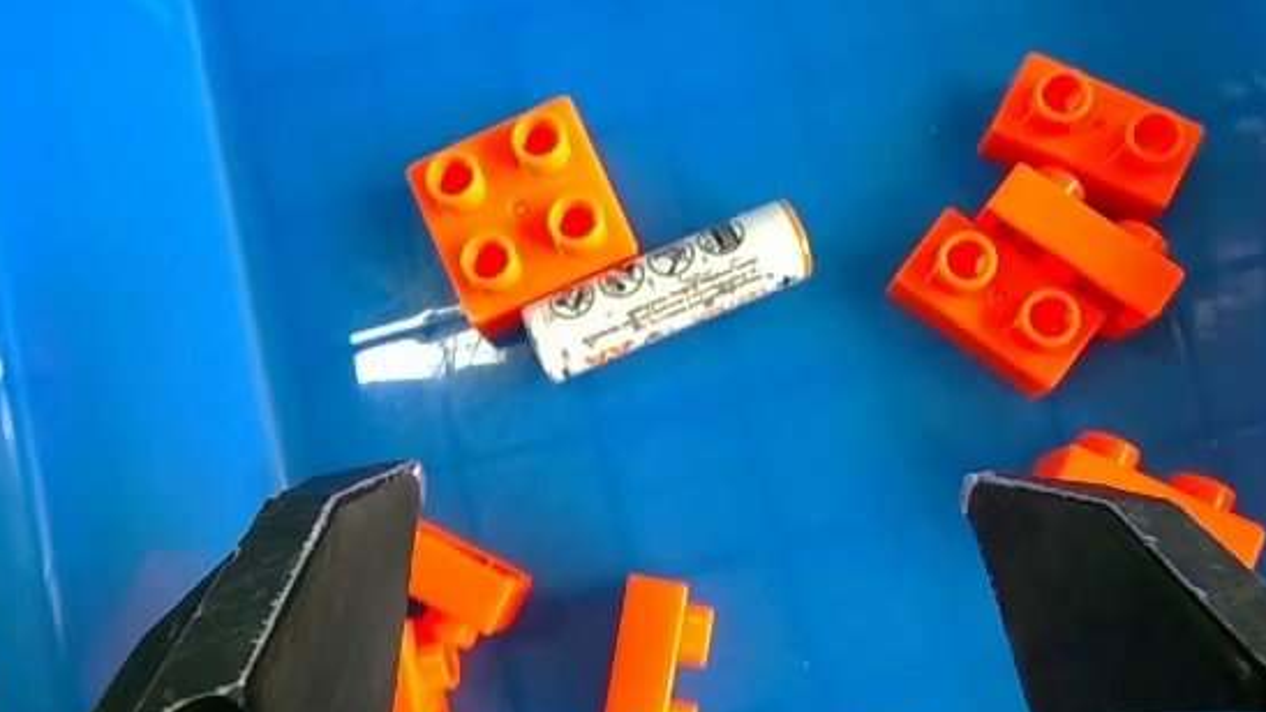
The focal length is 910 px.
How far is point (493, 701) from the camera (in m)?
0.149
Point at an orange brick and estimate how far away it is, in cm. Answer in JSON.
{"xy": [523, 216], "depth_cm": 14.6}
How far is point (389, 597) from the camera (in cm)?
9.5
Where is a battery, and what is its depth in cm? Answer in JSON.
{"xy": [652, 297], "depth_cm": 14.3}
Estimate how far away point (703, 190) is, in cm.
16.0
